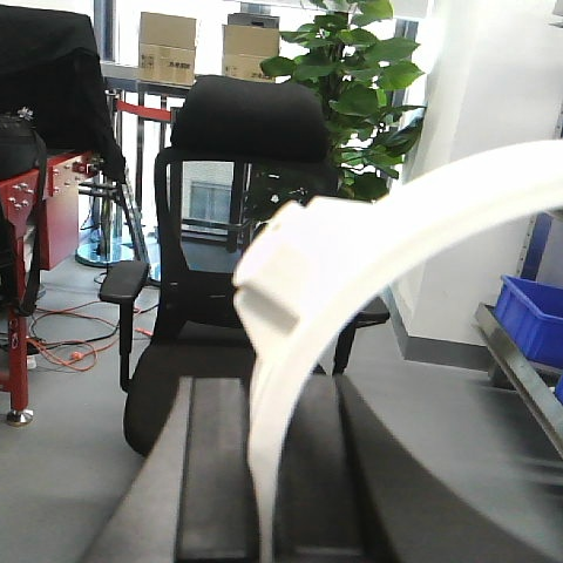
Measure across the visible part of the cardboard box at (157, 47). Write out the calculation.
Real span ≈ 24.0 cm
Edges: (138, 47), (193, 49)
Apparent span = √((193 - 138)² + (49 - 47)²) = 55 px
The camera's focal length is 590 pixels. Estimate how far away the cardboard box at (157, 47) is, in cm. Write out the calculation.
Distance from the camera = focal length × real span / apparent span = 590 × 24.0 / 55 = 257.5 cm
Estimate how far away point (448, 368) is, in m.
2.381
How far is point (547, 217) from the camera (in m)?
2.042
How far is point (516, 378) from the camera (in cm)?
179.7
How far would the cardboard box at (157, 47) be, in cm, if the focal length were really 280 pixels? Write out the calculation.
Distance from the camera = focal length × real span / apparent span = 280 × 24.0 / 55 = 122.2 cm
